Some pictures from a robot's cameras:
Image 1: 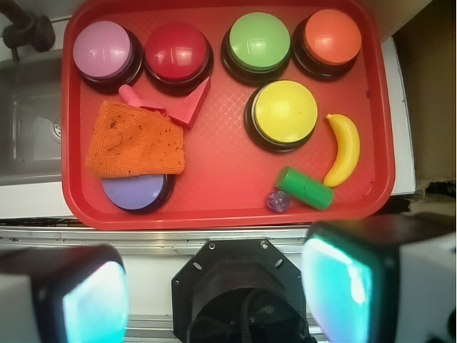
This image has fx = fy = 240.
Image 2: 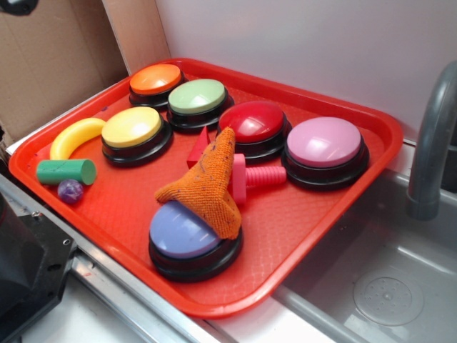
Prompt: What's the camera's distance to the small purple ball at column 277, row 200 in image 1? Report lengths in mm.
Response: Approximately 273 mm.

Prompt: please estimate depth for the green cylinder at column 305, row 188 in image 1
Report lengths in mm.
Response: Approximately 267 mm.

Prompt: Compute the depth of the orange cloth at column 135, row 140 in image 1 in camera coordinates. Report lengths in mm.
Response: Approximately 239 mm.

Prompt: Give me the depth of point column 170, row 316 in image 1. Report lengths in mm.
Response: Approximately 285 mm.

